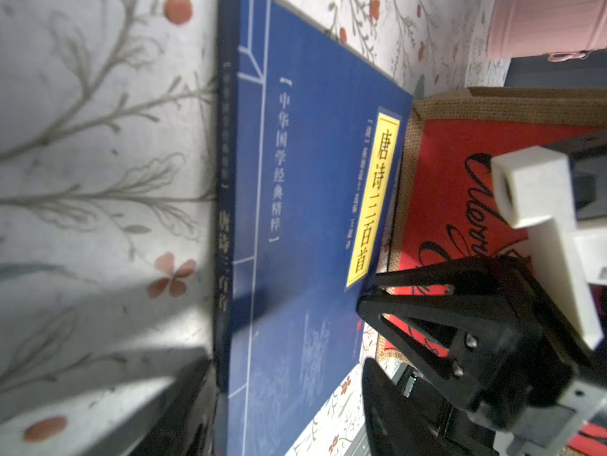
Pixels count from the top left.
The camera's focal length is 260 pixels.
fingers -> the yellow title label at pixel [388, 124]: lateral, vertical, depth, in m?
right by 0.056 m, up by 0.069 m and forward by 0.089 m
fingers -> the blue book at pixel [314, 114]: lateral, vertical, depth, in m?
right by 0.010 m, up by 0.079 m and forward by 0.037 m
